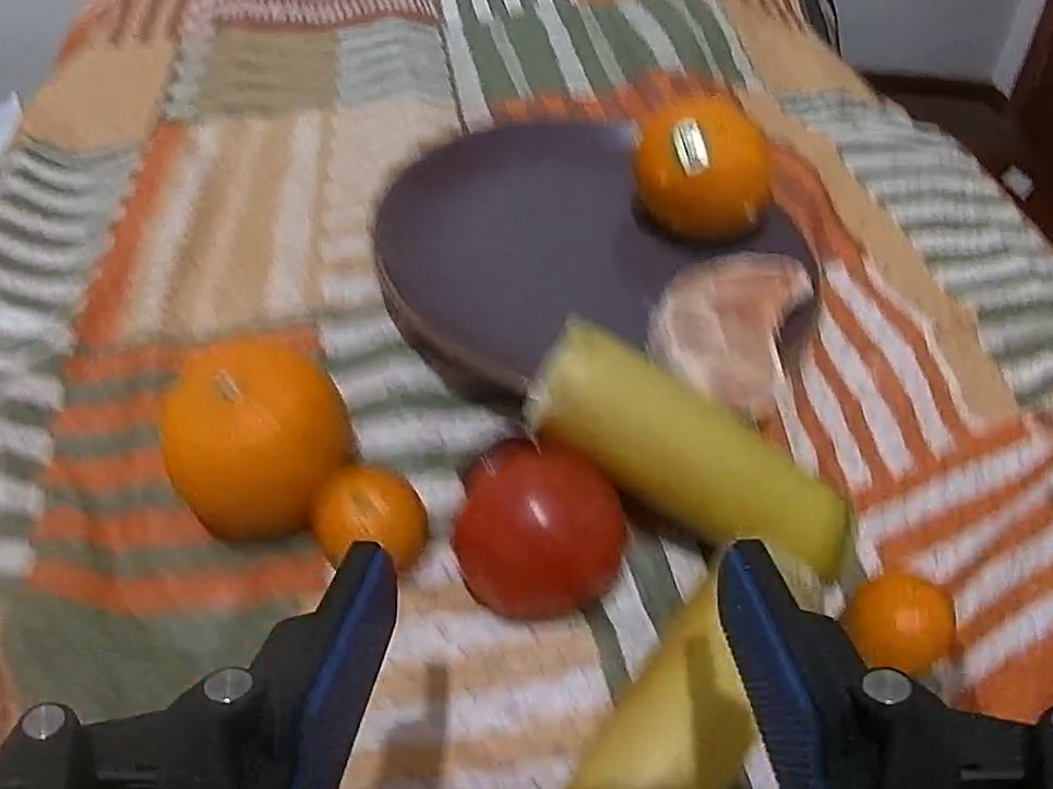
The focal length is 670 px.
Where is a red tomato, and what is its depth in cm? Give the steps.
Position in the image: (537, 535)
Edges: (517, 618), (562, 451)
Size in pixels = sqrt((562 - 517)^2 + (618 - 451)^2) = 173 px
Physical size: about 4.8 cm
Depth = focal length * physical size / size in pixels = 670 * 4.8 / 173 = 18.6 cm
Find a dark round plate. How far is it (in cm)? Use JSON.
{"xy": [513, 229], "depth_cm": 29.8}
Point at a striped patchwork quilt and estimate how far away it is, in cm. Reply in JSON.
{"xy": [937, 362], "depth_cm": 26.9}
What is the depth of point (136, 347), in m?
0.24
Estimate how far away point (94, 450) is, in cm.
21.0
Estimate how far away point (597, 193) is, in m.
0.32
